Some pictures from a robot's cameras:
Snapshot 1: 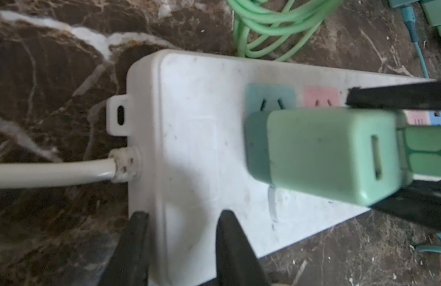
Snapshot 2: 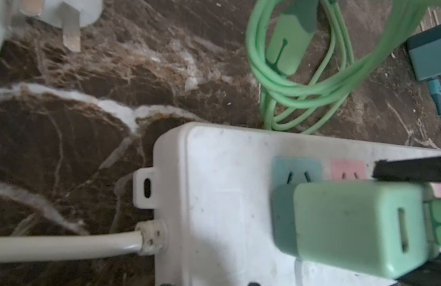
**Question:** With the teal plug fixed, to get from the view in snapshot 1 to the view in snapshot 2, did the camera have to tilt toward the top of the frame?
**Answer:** Yes.

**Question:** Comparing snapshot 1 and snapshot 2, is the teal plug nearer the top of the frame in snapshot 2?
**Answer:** No.

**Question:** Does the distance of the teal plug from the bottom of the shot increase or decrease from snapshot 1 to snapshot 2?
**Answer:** Decrease.

